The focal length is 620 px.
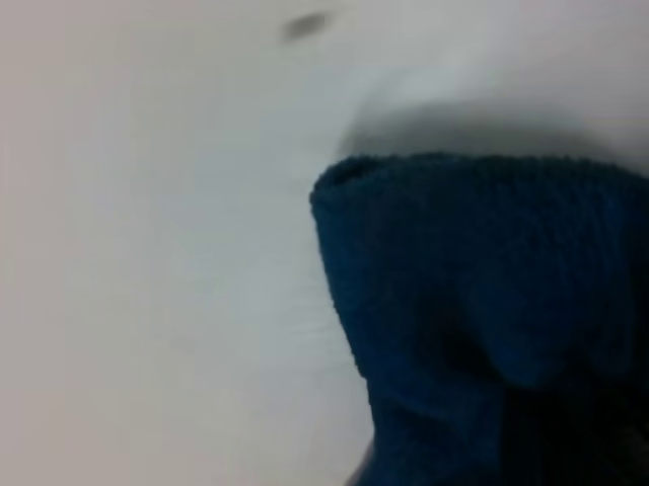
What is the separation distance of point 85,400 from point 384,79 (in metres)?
0.104

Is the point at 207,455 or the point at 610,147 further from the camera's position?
the point at 207,455

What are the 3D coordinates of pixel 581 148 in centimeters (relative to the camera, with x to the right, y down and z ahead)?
(4.3, -1.6, 10.1)

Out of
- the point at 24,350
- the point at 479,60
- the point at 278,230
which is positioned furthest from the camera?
the point at 24,350

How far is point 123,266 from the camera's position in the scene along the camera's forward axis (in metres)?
0.131

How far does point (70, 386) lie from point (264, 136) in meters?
0.081

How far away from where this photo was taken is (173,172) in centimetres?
11.9

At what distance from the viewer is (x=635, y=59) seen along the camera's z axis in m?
0.093

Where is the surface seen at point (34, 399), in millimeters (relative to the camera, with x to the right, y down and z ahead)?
(-70, 37, 153)

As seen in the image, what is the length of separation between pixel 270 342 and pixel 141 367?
0.107 feet

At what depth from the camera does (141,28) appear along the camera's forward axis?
10.8cm

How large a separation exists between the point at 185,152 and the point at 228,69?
1.8cm

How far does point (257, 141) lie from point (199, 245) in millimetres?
26

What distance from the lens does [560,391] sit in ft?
0.387

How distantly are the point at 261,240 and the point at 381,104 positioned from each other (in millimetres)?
36

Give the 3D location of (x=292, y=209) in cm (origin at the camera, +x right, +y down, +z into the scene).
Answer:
(-0.5, -0.7, 11.7)

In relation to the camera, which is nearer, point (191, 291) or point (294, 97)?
point (294, 97)

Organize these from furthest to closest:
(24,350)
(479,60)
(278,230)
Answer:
(24,350), (278,230), (479,60)

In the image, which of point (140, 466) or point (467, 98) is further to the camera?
point (140, 466)

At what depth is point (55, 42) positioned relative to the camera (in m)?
0.113

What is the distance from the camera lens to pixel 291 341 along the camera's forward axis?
130mm

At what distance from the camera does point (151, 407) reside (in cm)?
14.6

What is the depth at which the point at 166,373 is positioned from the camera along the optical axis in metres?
0.141
